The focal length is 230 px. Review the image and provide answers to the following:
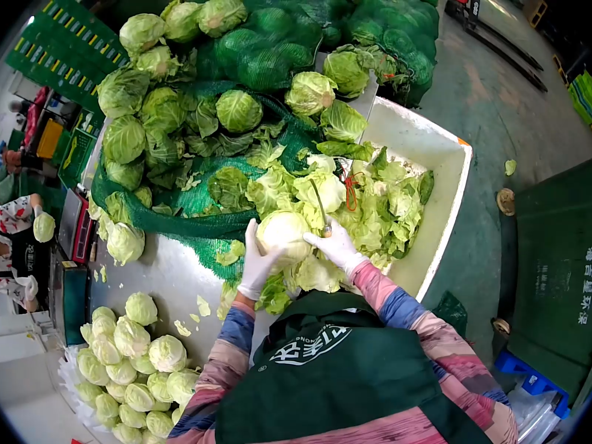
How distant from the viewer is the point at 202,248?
0.625m

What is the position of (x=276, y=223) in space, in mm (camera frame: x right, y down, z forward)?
(-42, 4, 482)

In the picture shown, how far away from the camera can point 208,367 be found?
12.57 inches

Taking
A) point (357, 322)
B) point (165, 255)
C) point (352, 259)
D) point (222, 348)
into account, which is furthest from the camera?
point (165, 255)

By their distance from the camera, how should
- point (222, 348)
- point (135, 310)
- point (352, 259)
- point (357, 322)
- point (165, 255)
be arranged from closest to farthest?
point (222, 348) → point (357, 322) → point (352, 259) → point (135, 310) → point (165, 255)

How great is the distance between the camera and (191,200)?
659mm

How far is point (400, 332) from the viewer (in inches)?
9.72

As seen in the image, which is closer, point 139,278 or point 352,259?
point 352,259

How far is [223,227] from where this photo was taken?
538 millimetres

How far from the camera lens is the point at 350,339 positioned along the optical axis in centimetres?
23.8

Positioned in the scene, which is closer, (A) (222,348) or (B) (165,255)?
(A) (222,348)

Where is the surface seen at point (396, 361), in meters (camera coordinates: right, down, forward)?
(0.113, 0.155, 0.200)

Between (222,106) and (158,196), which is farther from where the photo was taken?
(158,196)

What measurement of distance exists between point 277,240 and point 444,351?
370mm

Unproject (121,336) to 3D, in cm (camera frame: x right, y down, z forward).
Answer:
(-50.9, 33.2, 45.1)

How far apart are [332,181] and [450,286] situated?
123.6 centimetres

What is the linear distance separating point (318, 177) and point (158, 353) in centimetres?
68.9

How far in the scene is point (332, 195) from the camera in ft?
1.864

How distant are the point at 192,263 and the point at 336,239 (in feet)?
1.441

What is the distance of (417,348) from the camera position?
8.72 inches

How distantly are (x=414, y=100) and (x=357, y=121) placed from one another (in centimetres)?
62.8

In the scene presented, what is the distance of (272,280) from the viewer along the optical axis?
0.582 meters

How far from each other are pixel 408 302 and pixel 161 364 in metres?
0.669
